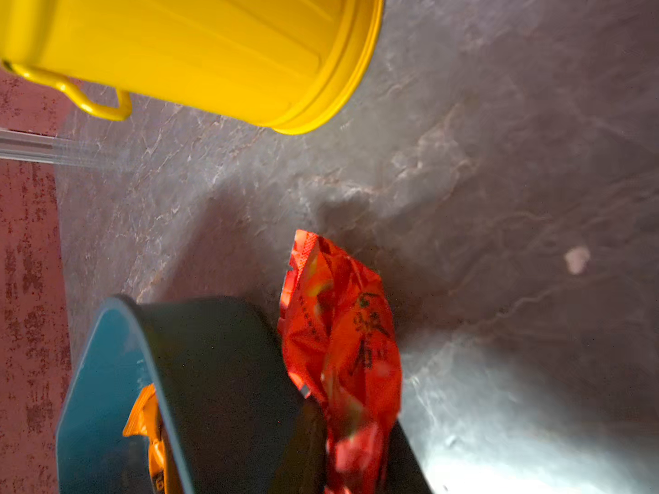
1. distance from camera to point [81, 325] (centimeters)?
46 centimetres.
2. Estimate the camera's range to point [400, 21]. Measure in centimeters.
12 centimetres.
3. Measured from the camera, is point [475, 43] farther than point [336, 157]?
Nope.
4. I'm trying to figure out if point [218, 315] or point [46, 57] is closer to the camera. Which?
Point [46, 57].
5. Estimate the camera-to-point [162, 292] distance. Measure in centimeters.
27 centimetres.
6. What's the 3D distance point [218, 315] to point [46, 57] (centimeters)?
11 centimetres.
